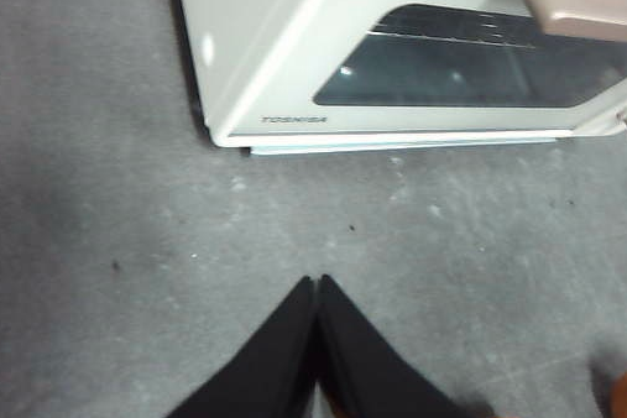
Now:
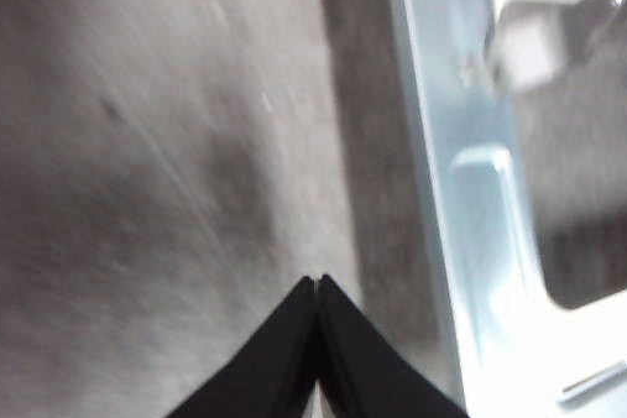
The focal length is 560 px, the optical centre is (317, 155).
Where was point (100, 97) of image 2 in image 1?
[111, 260]
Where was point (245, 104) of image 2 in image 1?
[184, 257]
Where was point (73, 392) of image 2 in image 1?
[98, 400]
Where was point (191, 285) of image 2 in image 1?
[156, 349]
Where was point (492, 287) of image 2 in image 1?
hidden
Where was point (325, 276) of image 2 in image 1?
on the gripper
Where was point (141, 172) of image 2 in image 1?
[131, 294]
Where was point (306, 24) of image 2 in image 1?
[216, 213]
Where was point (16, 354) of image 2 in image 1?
[72, 381]
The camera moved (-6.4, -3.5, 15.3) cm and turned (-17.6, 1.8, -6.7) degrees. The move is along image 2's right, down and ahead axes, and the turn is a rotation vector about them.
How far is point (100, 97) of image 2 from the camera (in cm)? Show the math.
Same point in image 1: (111, 260)
Lens distortion: small
Without the rotation = (111, 260) rotated by (17.6, -1.8, 6.7) degrees = (91, 61)
Shift in y = 61 - 97 = -36 px
Pixels from centre = 61 - 155 = -94 px
Depth = (focal length × move down - pixels from centre × move ahead) / shift = (560 × (-3.5) - (-94) × 15.3) / (-36) = (-1960 - (-1438.2)) / (-36) = -521.8 / (-36) = 14.5 cm
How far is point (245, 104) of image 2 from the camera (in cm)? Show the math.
Same point in image 1: (184, 257)
Lens distortion: small
Without the rotation = (184, 257) rotated by (17.6, -1.8, 6.7) degrees = (165, 67)
Shift in x = 165 - 245 = -80 px
Pixels from centre = 165 - 317 = -152 px
Depth = (focal length × move right - pixels from centre × move ahead) / shift = (560 × (-6.4) - (-152) × 15.3) / (-80) = (-3584 - (-2325.6)) / (-80) = -1258.4 / (-80) = 15.7 cm
